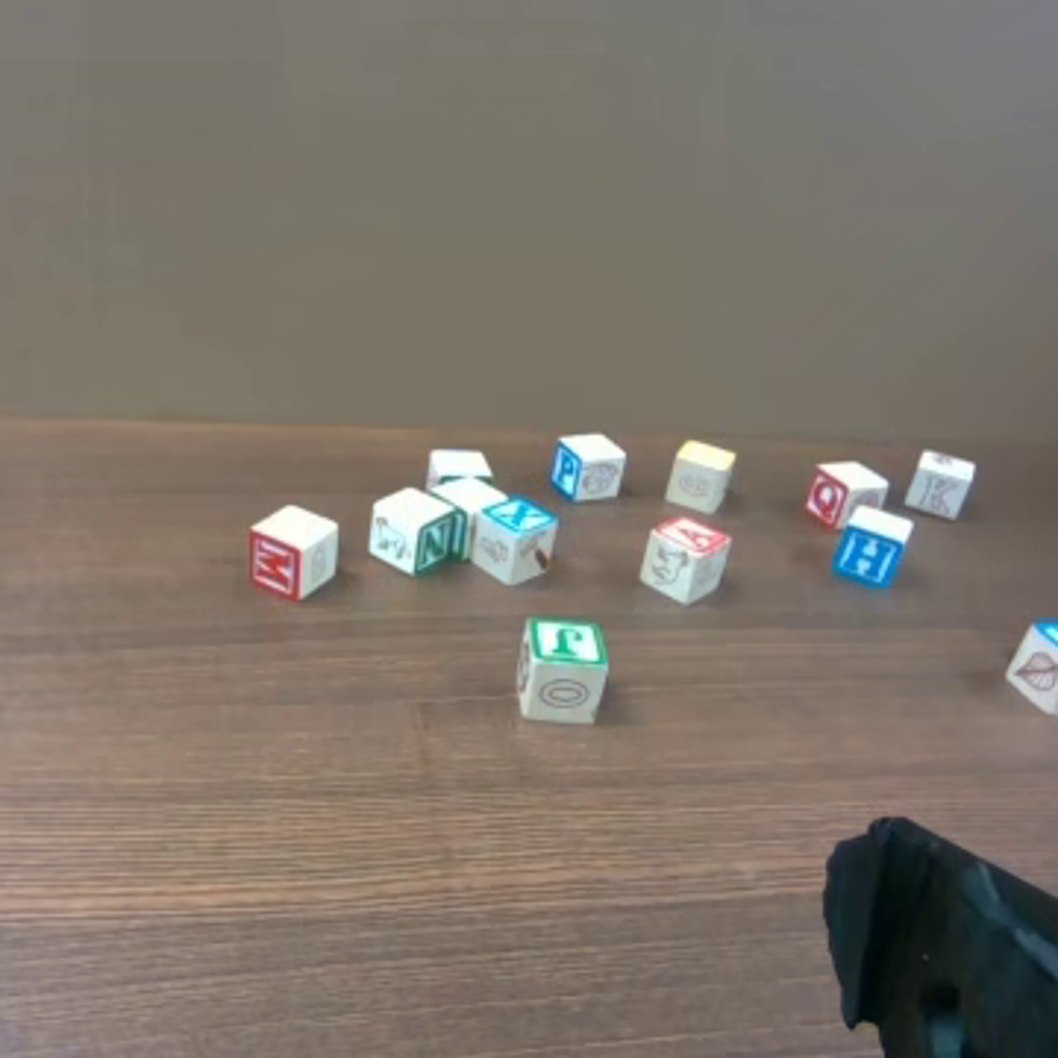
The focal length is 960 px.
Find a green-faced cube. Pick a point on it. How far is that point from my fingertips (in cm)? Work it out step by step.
Where the fingertips would meet: at (388, 869), depth ≈ 9.5 cm
Green-faced cube: at (565, 668), depth ≈ 37.4 cm
Forward = object depth - fingertip depth = 37.4 - 9.5 = 27.9 cm
Right of the fingertips ≈ 6.6 cm
Down from the fingertips ≈ 2.0 cm
Total distance = sqrt(forward^2 + right^2 + down^2) = sqrt(27.9^2 + 6.6^2 + 2.0^2) = 28.7 cm
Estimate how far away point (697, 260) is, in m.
0.602
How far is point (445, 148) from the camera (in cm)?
54.8
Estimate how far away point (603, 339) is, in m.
0.623
